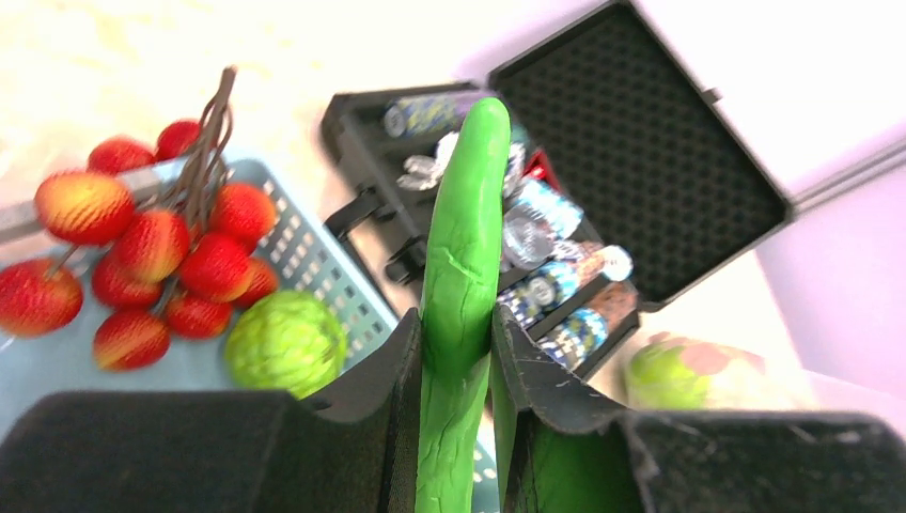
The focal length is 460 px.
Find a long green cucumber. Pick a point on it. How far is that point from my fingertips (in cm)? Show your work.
Where the fingertips would meet: at (460, 316), depth: about 14.9 cm
Long green cucumber: at (467, 221), depth: about 12.4 cm
Forward = object depth - fingertip depth = 12.4 - 14.9 = -2.5 cm
Right of the fingertips: about 0.2 cm
Down from the fingertips: about -2.9 cm
Total distance = sqrt(forward^2 + right^2 + down^2) = sqrt((-2.5)^2 + 0.2^2 + (-2.9)^2) = 3.8 cm
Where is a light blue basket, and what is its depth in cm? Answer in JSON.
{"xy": [45, 363], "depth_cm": 25.6}
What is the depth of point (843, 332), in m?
0.77
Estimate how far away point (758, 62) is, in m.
0.63
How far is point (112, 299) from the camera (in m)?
0.26
